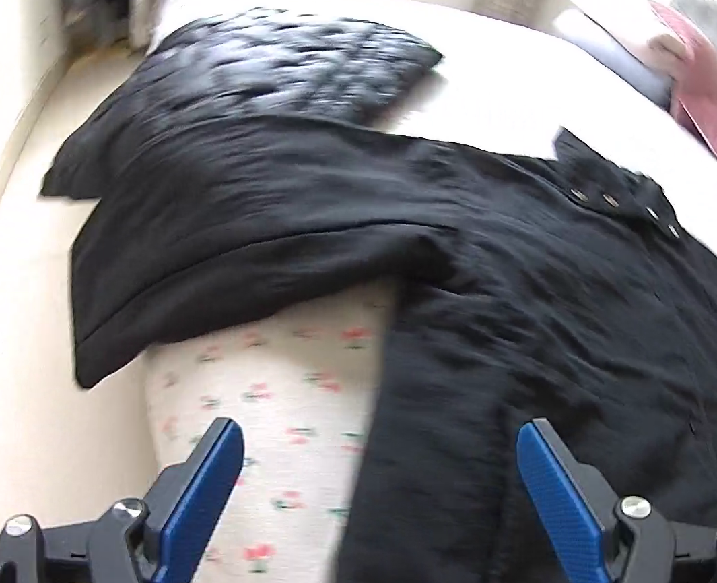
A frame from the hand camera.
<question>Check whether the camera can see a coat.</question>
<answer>Yep</answer>
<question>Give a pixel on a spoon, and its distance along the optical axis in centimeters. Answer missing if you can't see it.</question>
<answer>missing</answer>
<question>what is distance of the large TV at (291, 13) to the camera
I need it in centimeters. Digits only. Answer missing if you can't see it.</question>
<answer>missing</answer>
